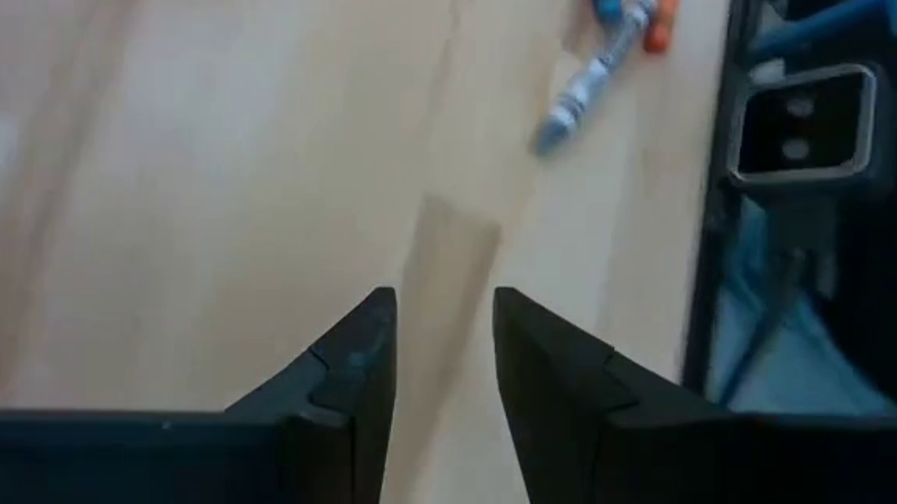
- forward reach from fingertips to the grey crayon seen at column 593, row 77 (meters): 0.089
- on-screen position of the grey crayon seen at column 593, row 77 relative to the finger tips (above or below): above
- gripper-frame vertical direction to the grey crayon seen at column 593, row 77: up
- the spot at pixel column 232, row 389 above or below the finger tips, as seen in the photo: below
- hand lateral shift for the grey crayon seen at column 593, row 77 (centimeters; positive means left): -5.6
